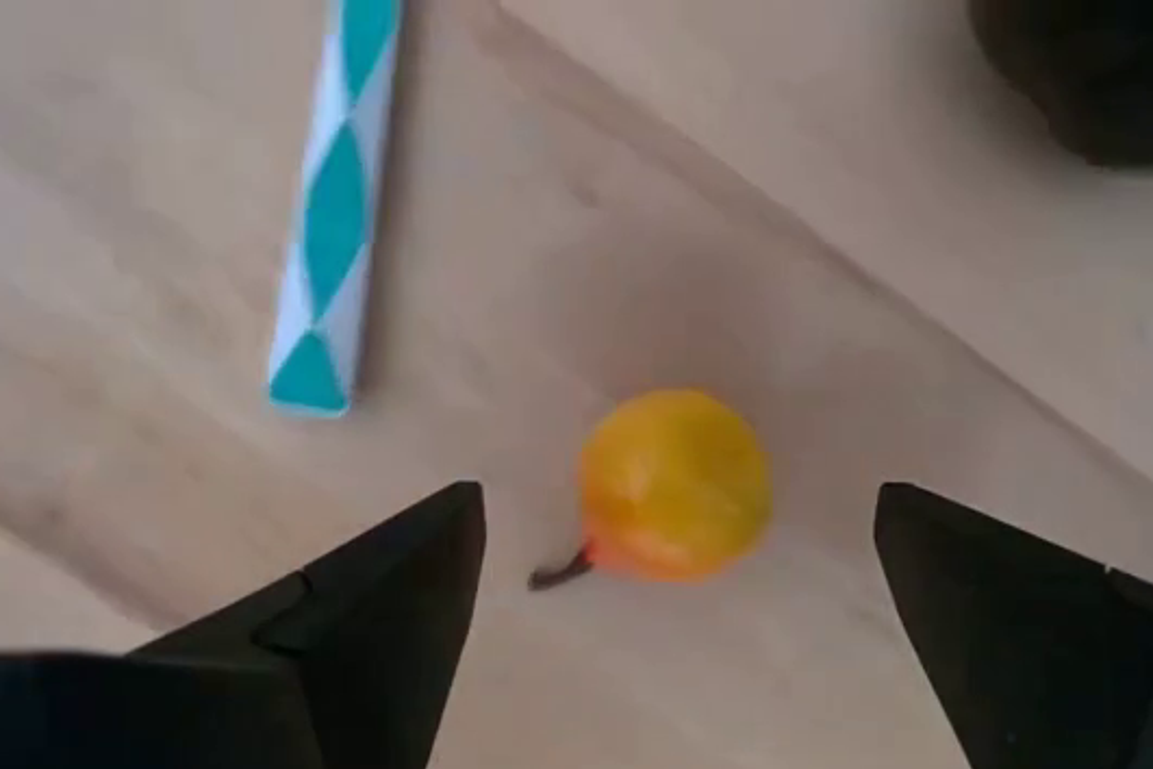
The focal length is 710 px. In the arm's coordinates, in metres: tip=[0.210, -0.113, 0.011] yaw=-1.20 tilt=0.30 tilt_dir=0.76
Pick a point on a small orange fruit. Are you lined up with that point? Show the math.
Small orange fruit: pixel (674, 483)
Going straight down, the gripper lands at: (687, 519)
Error right in the image: about -0.002 m
Error up in the image: about 0.007 m
Image right, in the arm's axes = (cos(yaw), sin(yaw)) = (cos(-1.20), sin(-1.20)) = (0.362, -0.932)
Image up, in the arm's axes = (-sin(yaw), cos(yaw)) = (0.932, 0.362)
Move = error right * image right + error up * image up = -0.002 * (0.362, -0.932) + 0.007 * (0.932, 0.362) = (0.006, 0.004) m
Goal = tip + move = (0.210, -0.113) + (0.006, 0.004) = (0.216, -0.109) m
Length of the move = sqrt(0.006^2 + 0.004^2) = 0.007 m
Lined up (within 0.02 m)? 0.007 < 0.02, so yes
